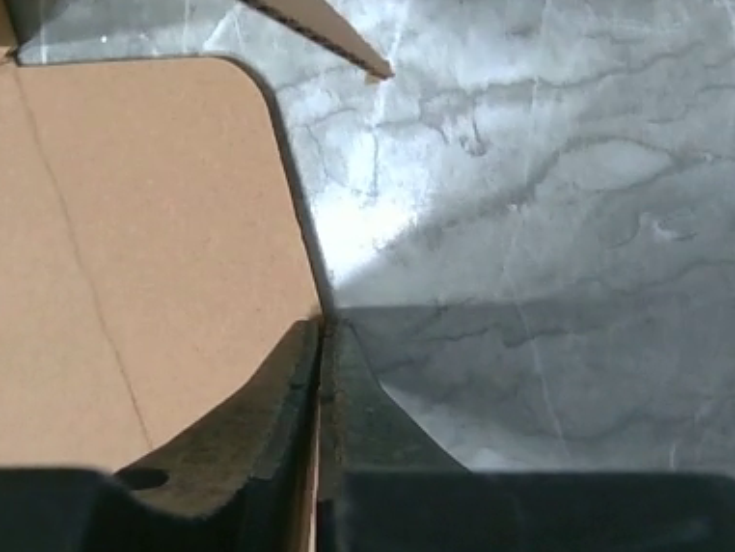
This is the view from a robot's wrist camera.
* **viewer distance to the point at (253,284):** 15 cm
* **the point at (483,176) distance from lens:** 13 cm
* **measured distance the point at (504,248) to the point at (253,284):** 5 cm
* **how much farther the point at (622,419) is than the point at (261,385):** 3 cm
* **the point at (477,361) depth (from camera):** 14 cm
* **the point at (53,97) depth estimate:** 15 cm
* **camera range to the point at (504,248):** 13 cm
